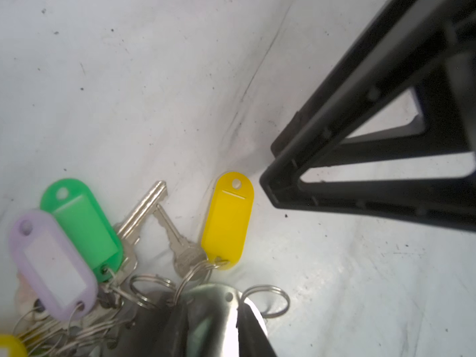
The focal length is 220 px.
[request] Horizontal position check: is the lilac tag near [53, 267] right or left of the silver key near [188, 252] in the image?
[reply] left
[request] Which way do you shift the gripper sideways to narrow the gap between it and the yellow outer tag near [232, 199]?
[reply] right
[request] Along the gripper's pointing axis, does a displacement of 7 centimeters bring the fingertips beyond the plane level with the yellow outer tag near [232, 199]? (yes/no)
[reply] Yes.
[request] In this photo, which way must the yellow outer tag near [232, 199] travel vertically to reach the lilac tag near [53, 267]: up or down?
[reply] down
